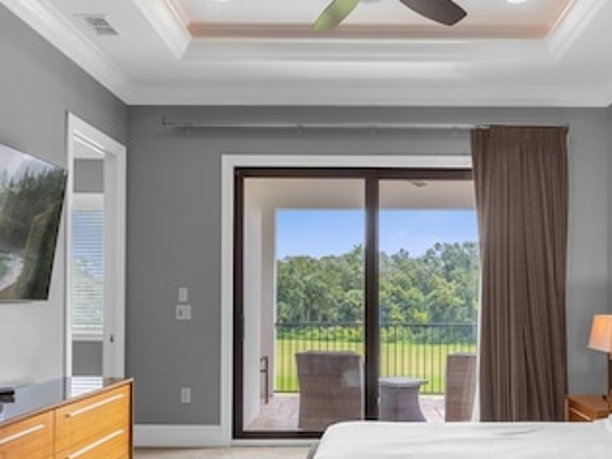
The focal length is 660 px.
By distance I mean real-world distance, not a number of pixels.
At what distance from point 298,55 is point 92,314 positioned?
3656 millimetres

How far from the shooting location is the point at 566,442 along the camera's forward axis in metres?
3.04

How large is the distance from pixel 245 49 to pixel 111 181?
156cm

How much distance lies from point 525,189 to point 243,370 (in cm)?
274

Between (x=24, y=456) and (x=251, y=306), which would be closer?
(x=24, y=456)

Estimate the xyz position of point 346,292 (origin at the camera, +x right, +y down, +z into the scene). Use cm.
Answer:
(35, 54, 556)

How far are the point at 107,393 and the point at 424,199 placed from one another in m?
2.95

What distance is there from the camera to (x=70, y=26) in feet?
14.4

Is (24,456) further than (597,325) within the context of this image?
No

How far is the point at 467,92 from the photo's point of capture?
17.3 ft

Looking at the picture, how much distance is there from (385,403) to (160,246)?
2270 mm

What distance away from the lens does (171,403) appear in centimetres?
546

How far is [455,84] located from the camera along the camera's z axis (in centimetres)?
517

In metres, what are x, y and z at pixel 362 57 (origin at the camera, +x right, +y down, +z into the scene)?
(0.41, -1.20, 4.80)

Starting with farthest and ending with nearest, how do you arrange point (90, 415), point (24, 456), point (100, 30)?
point (100, 30)
point (90, 415)
point (24, 456)

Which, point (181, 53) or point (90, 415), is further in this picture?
point (181, 53)

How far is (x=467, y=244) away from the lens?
5467mm

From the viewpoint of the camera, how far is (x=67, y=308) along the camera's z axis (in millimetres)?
4509

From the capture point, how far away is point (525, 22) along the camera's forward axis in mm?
4566

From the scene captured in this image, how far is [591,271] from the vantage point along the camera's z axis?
5151 millimetres

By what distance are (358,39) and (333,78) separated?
0.51 metres

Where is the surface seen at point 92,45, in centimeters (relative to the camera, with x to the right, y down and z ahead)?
(-140, -120, 470)

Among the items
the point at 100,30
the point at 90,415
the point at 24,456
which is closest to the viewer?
the point at 24,456
